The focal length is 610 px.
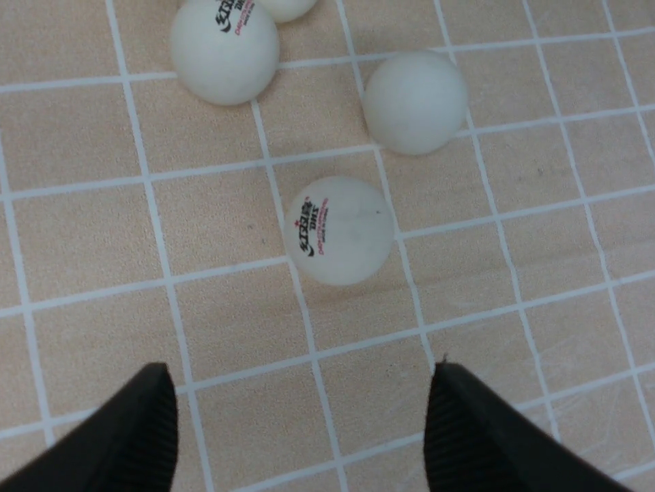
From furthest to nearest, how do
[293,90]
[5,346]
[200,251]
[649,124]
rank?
1. [649,124]
2. [293,90]
3. [200,251]
4. [5,346]

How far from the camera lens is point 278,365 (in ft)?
0.735

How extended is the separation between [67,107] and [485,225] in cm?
17.3

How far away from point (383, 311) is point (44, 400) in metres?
0.125

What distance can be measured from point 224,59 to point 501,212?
0.446ft

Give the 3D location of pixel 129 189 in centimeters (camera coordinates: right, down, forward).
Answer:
(-7.1, -2.0, 21.9)

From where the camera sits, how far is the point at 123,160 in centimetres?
22.0

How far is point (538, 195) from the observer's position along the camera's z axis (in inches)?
10.99

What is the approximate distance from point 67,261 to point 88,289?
0.012 m

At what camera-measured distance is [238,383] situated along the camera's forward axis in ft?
0.715

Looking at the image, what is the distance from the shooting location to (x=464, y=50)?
28.2 centimetres

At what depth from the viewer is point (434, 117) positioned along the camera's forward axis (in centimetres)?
23.1

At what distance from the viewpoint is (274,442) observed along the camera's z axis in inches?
8.58

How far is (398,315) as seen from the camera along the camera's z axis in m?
0.244

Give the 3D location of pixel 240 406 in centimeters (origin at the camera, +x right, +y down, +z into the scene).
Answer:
(-3.1, 5.7, 21.6)

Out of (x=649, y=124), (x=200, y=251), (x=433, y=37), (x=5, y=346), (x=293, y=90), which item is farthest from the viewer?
(x=649, y=124)

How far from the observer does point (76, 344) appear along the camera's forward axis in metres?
0.202

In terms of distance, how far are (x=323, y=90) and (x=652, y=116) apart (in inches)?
6.66

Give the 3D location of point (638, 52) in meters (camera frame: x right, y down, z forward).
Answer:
(0.154, -0.096, 0.318)

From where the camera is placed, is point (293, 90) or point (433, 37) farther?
point (433, 37)

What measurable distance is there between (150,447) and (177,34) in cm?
15.7

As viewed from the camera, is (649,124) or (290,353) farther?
(649,124)

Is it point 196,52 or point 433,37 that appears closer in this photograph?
point 196,52
